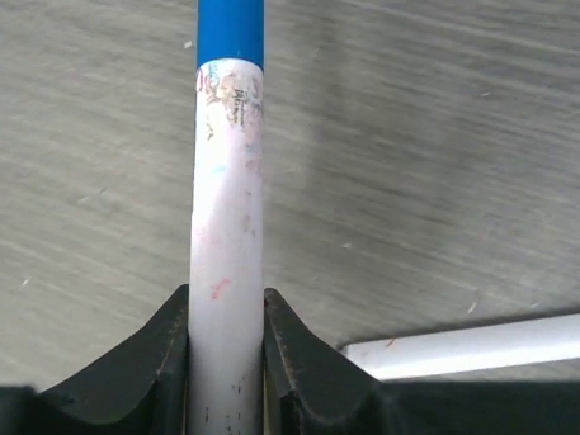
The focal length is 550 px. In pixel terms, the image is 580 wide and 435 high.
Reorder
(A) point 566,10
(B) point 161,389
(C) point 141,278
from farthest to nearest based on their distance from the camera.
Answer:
1. (C) point 141,278
2. (A) point 566,10
3. (B) point 161,389

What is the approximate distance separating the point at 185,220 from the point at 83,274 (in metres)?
0.052

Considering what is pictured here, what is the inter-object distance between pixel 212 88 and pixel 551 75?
9.8 cm

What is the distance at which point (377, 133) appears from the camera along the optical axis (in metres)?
0.174

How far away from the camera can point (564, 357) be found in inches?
6.71

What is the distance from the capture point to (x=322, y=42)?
17.2 cm

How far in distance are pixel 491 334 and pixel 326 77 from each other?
3.74 inches

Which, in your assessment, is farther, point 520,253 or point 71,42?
point 71,42

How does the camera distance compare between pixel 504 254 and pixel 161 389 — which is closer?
pixel 161 389

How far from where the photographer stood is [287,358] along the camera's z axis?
0.292ft

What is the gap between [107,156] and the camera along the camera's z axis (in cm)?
19.7

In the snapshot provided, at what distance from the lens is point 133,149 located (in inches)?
7.64

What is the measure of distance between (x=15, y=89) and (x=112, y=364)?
0.506 ft

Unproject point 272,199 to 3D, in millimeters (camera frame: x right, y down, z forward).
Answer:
(-6, -6, 186)

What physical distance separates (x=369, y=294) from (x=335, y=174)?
0.042 metres

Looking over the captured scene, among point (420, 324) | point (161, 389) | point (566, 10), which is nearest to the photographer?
point (161, 389)

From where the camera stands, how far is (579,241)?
0.167m

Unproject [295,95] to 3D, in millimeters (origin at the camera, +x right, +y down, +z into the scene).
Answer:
(1, -39, 177)

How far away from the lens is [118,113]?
0.193m

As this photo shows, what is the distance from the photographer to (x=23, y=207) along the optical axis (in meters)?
0.211

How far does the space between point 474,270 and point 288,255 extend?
0.059 metres

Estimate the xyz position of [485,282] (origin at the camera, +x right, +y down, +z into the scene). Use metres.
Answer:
(0.060, 0.020, 0.175)

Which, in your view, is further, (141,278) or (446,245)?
(141,278)
